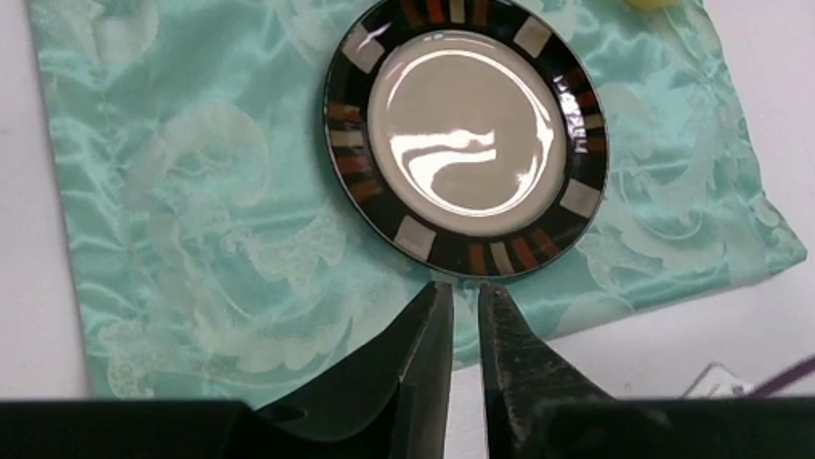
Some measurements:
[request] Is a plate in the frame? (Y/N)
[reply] Y
